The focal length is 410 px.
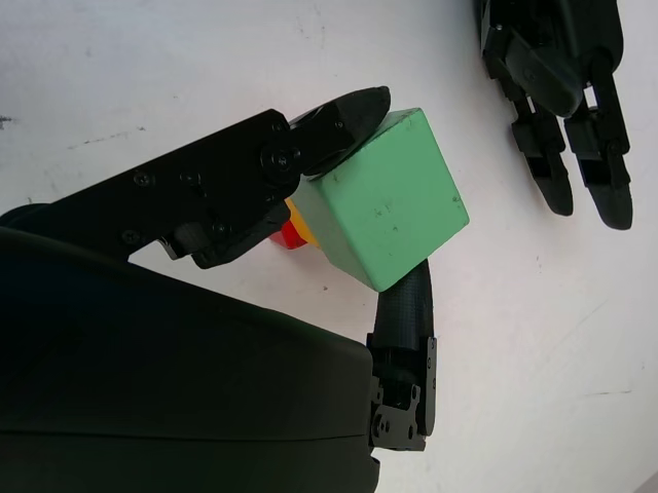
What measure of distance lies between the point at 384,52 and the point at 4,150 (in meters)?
0.233

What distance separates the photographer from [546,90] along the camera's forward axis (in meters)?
0.202

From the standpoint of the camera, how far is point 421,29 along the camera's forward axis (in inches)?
11.21

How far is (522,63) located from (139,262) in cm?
24.5

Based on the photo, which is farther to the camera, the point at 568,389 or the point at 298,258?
the point at 568,389

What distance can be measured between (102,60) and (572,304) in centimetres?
45.7

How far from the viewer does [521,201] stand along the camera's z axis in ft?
1.177

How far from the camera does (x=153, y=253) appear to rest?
0.250m

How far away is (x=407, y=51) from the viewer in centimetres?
28.5

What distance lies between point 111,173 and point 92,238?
18.9 centimetres

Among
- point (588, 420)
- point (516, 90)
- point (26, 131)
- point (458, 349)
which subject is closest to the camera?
point (26, 131)

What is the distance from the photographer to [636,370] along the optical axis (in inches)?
19.86

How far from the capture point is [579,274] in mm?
415

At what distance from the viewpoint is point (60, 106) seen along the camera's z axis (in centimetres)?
21.4

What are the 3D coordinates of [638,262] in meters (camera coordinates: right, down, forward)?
(0.339, 0.017, 0.450)

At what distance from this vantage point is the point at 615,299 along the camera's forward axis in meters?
0.451

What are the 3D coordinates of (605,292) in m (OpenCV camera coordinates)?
(0.294, 0.049, 0.441)

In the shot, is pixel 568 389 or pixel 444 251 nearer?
pixel 444 251

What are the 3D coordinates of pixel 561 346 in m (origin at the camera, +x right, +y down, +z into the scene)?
(0.242, 0.107, 0.432)

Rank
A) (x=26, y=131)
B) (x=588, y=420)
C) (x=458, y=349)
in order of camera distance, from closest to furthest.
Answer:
(x=26, y=131) < (x=458, y=349) < (x=588, y=420)

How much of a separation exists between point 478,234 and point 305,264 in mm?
157

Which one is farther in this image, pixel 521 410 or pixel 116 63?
pixel 521 410

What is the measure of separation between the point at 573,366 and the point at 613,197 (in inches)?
10.88
